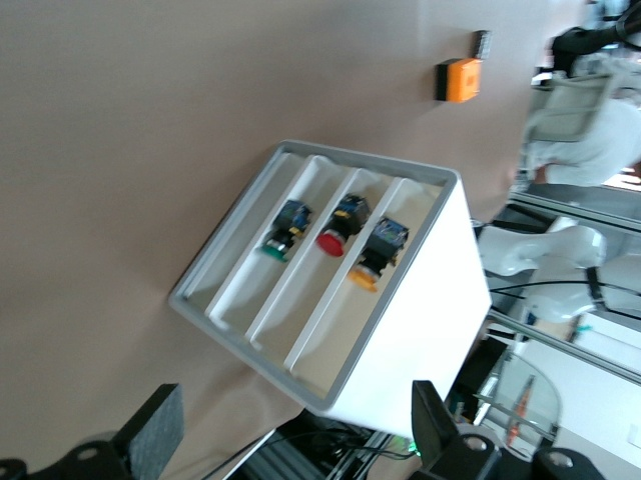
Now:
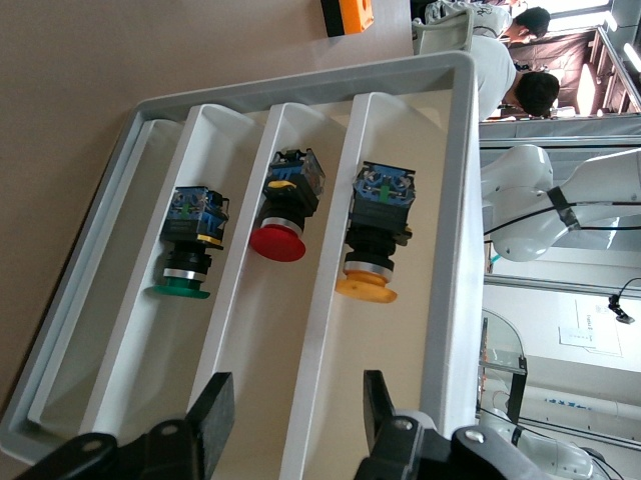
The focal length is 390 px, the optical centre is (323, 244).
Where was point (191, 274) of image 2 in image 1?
[281, 247]
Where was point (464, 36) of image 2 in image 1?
[596, 100]
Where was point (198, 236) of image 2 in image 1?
[290, 229]
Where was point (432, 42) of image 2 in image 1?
[565, 98]
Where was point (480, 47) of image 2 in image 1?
[615, 113]
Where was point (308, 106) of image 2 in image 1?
[373, 173]
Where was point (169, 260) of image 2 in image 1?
[272, 237]
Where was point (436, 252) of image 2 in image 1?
[395, 272]
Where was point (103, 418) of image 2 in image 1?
[218, 307]
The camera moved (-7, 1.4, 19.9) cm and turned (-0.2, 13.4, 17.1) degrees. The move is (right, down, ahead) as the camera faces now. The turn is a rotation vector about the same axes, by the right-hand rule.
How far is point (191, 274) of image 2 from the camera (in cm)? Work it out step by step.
Same point in image 1: (281, 247)
Lens distortion: small
Corrected for the turn = (281, 247) rotated by (0.2, -13.4, -17.1) degrees = (189, 273)
Disparity in x = 189 − 191 = -2 px, too small to triangulate
Estimated depth ≈ 26.4 cm
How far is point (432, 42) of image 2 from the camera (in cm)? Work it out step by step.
Same point in image 1: (565, 98)
Lens distortion: small
Corrected for the turn = (565, 98) rotated by (0.2, -13.4, -17.1) degrees = (408, 64)
Disparity in x = 408 − 432 = -24 px
Pixels from centre = 408 − 323 = 85 px
Depth = (focal length × move right − pixels from centre × move ahead) / disparity = (390 × (-7) − 85 × 19.9) / (-24) = (-2730 − 1691.5) / (-24) = -4421.5 / (-24) = 184.2 cm
